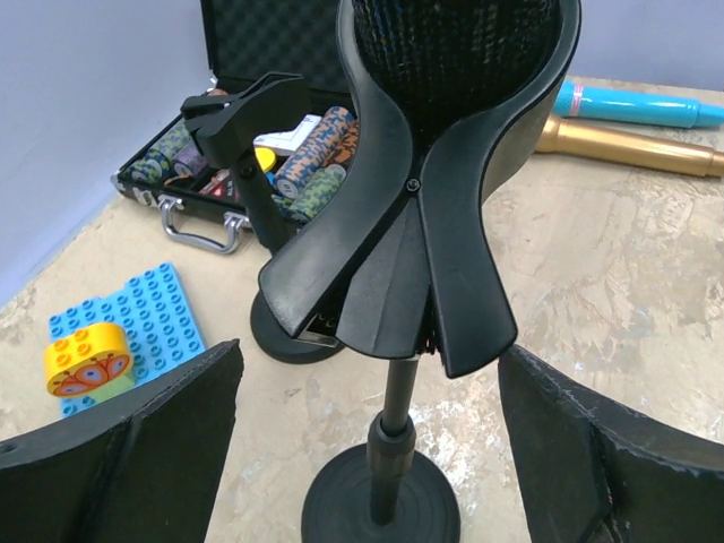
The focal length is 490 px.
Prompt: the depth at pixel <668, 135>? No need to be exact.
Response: 551 millimeters.

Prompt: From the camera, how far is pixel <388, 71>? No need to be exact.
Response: 101 millimeters.

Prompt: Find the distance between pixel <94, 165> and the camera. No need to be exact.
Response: 637 millimeters.

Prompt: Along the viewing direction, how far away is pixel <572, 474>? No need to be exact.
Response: 87 millimeters.

